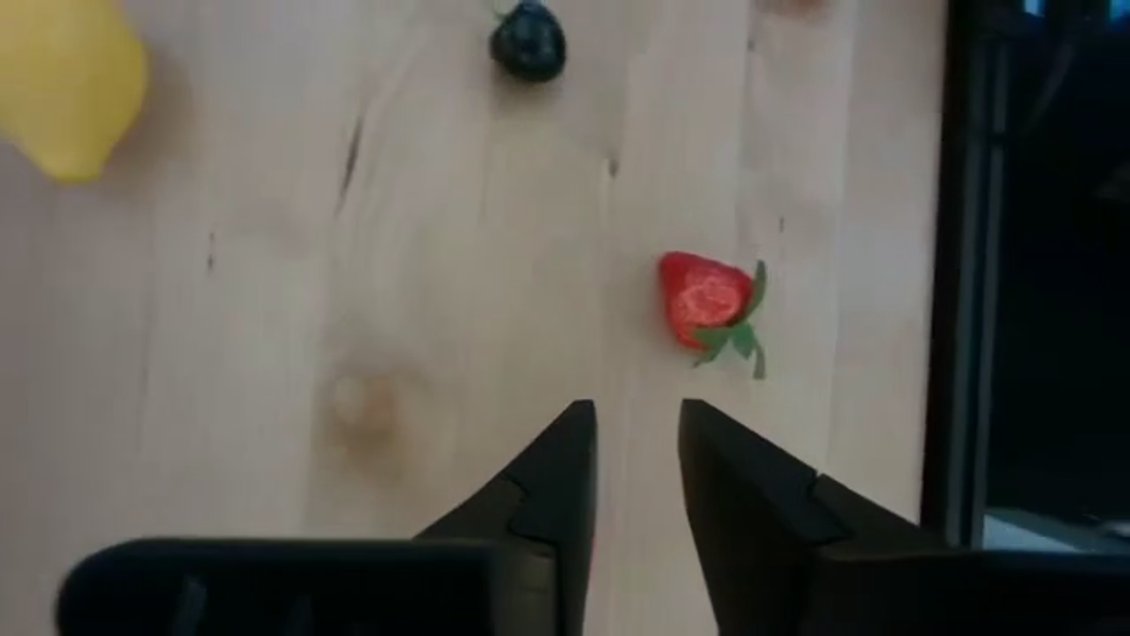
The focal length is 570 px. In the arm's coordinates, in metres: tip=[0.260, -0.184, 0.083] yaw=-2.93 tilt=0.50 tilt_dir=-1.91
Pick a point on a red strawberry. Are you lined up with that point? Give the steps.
Red strawberry: at (712, 294)
Going straight down, the gripper lands at: (530, 398)
Gap right in the image ≈ 0.054 m
Gap up in the image ≈ 0.033 m
Image right, in the arm's axes = (cos(yaw), sin(yaw)) = (cos(-2.93), sin(-2.93)) = (-0.978, -0.210)
Image up, in the arm's axes = (-sin(yaw), cos(yaw)) = (0.210, -0.978)
Move = gap right × image right + gap up × image up = 0.054 × (-0.978, -0.210) + 0.033 × (0.210, -0.978) = (-0.046, -0.044) m
Target = tip + move = (0.260, -0.184) + (-0.046, -0.044) = (0.214, -0.228) m
Length of the move = √((-0.046)² + (-0.044)²) = 0.064 m
Lined up (within 0.02 m)? 0.064 ≥ 0.02, so no
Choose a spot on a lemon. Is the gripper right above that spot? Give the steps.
Lemon: at (73, 50)
Going straight down, the gripper lands at: (530, 398)
Gap right in the image ≈ -0.118 m
Gap up in the image ≈ 0.086 m
Image right, in the arm's axes = (cos(yaw), sin(yaw)) = (cos(-2.93), sin(-2.93)) = (-0.978, -0.210)
Image up, in the arm's axes = (-sin(yaw), cos(yaw)) = (0.210, -0.978)
Move = gap right × image right + gap up × image up = -0.118 × (-0.978, -0.210) + 0.086 × (0.210, -0.978) = (0.133, -0.059) m
Target = tip + move = (0.260, -0.184) + (0.133, -0.059) = (0.393, -0.243) m
Length of the move = √(0.133² + (-0.059)²) = 0.145 m
Lined up (within 0.02 m)? 0.145 ≥ 0.02, so no
